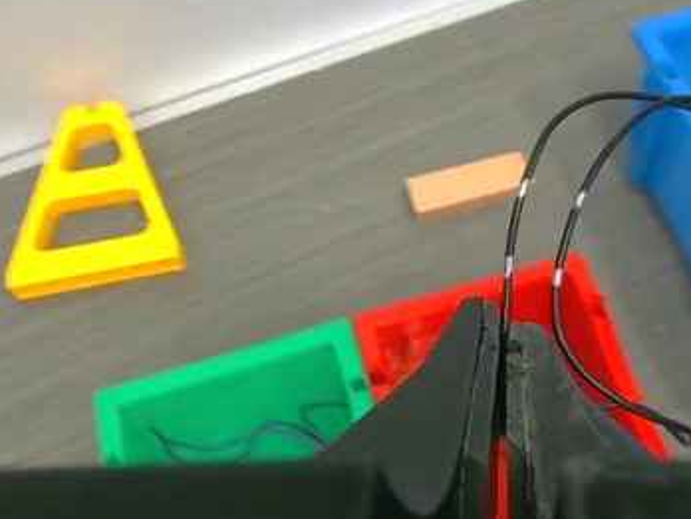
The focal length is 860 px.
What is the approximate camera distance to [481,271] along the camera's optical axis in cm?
51.2

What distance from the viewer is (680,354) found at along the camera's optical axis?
0.471 meters

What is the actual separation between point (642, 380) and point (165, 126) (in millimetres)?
344

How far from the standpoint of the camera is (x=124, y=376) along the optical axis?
512mm

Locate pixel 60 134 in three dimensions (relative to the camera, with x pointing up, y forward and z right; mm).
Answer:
(78, 575, -172)

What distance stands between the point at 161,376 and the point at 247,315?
0.106 meters

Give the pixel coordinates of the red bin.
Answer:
(580,293)

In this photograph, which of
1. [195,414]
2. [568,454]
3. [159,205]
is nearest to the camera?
[568,454]

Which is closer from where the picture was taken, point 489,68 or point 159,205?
point 159,205

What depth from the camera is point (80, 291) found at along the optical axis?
1.774ft

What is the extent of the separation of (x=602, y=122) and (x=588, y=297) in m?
0.184

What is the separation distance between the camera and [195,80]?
1.968 ft

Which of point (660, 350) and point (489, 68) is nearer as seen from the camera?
point (660, 350)

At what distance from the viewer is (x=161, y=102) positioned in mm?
600

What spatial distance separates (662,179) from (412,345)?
0.194 m

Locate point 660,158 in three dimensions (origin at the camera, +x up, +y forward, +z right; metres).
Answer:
(0.060, 0.482, 0.185)

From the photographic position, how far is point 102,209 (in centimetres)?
56.4

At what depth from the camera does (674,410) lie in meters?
0.456
